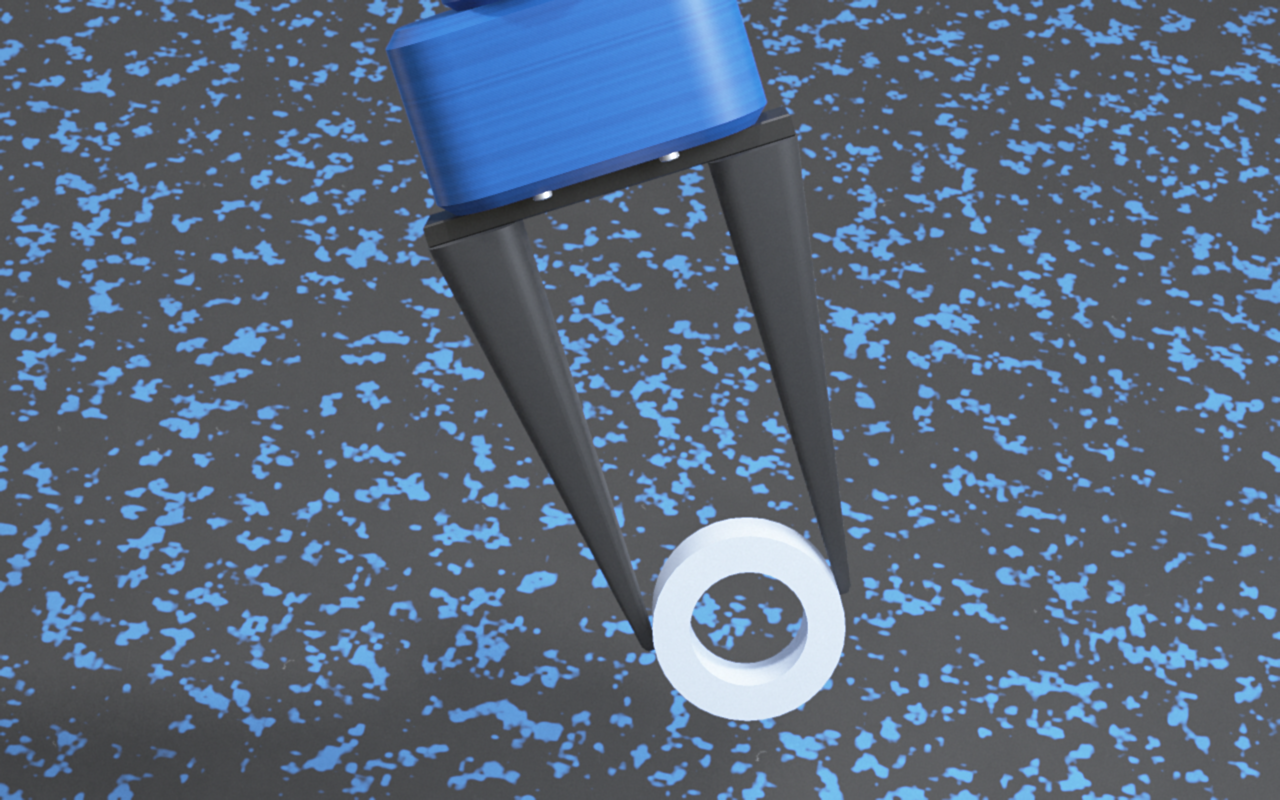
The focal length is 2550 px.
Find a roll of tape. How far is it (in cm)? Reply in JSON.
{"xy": [761, 679], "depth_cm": 69.3}
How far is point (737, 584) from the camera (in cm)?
104.7
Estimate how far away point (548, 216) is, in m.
1.235
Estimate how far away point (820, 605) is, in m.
0.685
